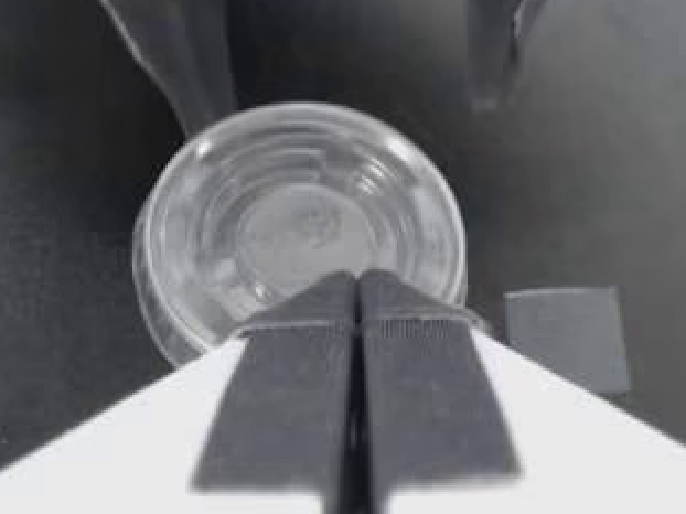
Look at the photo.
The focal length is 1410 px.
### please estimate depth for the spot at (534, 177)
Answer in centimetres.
Somewhere near 22.8 centimetres.

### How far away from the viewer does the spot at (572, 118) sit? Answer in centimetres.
Roughly 23.4 centimetres from the viewpoint.

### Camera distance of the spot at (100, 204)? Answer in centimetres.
Roughly 21.9 centimetres from the viewpoint.

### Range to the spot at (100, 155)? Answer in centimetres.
Roughly 22.3 centimetres from the viewpoint.

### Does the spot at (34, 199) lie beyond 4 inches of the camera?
Yes

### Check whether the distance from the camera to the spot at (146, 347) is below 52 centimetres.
Yes

